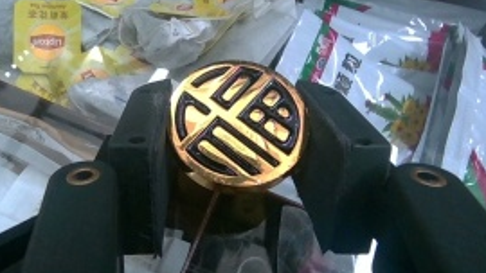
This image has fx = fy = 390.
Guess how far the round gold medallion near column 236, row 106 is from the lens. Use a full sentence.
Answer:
The z-distance from the camera to the round gold medallion near column 236, row 106 is 0.091m.
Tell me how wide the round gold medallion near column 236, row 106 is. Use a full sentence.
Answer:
To fit around the round gold medallion near column 236, row 106, the fingers should spread 0.030m.
